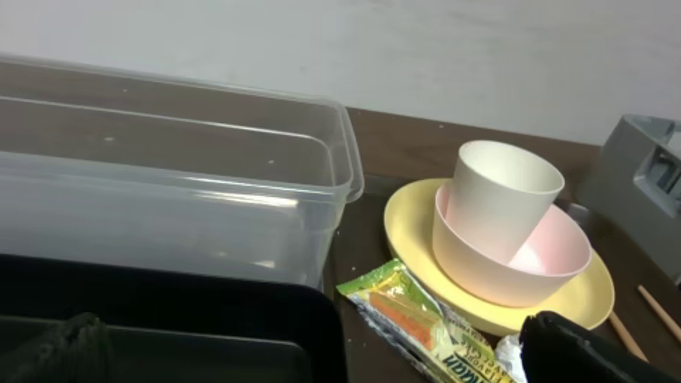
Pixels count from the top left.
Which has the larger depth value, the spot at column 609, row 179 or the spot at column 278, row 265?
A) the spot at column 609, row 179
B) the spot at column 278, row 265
A
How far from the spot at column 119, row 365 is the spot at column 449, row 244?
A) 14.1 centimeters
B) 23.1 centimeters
B
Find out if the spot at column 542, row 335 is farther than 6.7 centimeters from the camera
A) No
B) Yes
B
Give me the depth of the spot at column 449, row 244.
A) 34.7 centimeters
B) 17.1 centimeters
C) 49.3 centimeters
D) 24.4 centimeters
A
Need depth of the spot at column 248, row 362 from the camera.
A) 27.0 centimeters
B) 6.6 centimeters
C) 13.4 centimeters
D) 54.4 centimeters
A
